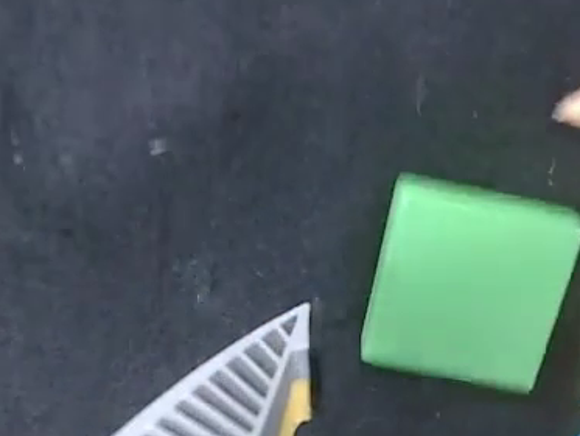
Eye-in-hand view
For this image, determine the depth of the point at (303, 254). Use centimetres. Format: JSON
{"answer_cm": 14.0}
For this image, determine the depth of the point at (140, 140). Use centimetres. Format: JSON
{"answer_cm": 13.5}
For this image, determine the depth of the point at (568, 390). Use centimetres. Format: JSON
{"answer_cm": 14.5}
For this image, determine the depth of the point at (2, 291). Use centimetres. Format: JSON
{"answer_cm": 14.8}
For this image, determine the depth of the point at (447, 307). Use centimetres. Format: JSON
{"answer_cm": 12.9}
For this image, determine the depth of the point at (504, 170). Use centimetres. Format: JSON
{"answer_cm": 13.1}
Kindly provide the distance between the point at (504, 170) and the point at (2, 291). Use centimetres. Format: JSON
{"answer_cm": 10.2}
please estimate depth for the point at (369, 168)
Use centimetres. Format: JSON
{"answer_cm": 13.3}
